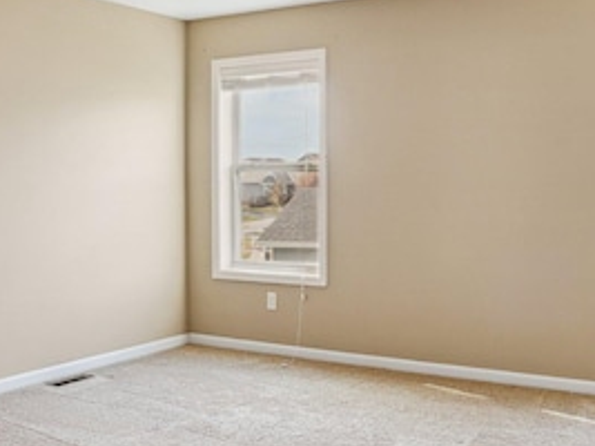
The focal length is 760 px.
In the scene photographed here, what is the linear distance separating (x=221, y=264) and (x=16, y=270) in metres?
1.49

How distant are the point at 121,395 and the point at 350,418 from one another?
1.44m

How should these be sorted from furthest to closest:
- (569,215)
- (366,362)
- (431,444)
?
(366,362) > (569,215) > (431,444)

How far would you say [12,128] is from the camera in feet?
16.2

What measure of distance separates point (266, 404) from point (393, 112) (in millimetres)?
2021

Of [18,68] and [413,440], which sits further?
[18,68]

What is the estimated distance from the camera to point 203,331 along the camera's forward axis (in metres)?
6.05

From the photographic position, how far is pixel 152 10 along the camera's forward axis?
5718 millimetres

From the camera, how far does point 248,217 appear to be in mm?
5939

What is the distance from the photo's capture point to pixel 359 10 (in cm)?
512

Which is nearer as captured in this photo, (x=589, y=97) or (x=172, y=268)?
(x=589, y=97)

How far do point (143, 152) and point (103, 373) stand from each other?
1.59 m

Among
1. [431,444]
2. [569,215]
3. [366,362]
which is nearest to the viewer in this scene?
[431,444]

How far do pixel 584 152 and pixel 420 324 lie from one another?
1.55m

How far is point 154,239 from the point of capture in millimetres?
5861

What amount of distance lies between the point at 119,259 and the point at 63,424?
1613 mm

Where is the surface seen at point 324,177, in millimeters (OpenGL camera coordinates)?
(203, 317, -5319)

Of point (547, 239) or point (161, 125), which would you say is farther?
point (161, 125)

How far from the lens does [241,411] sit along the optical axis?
14.0 feet

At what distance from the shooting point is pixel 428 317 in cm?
488

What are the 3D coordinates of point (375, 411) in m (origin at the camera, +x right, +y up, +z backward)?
(0.44, -1.03, -4.16)

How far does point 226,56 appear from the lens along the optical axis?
5.83 metres

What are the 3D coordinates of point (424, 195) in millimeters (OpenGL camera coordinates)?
(834, 180, -4874)
